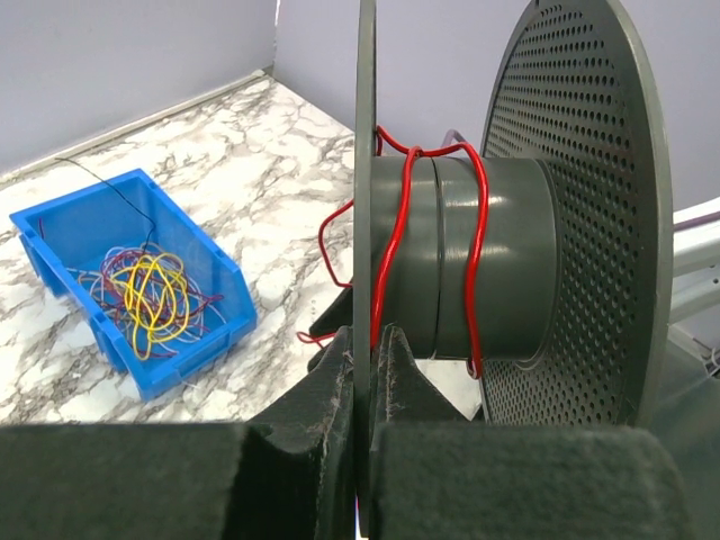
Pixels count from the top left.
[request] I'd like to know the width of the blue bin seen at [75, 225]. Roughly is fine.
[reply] 156 millimetres
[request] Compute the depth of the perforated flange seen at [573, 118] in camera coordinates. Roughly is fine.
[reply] 144 millimetres
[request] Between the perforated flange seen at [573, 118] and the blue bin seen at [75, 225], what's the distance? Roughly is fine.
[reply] 621 millimetres
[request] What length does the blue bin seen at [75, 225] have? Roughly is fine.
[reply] 255 millimetres
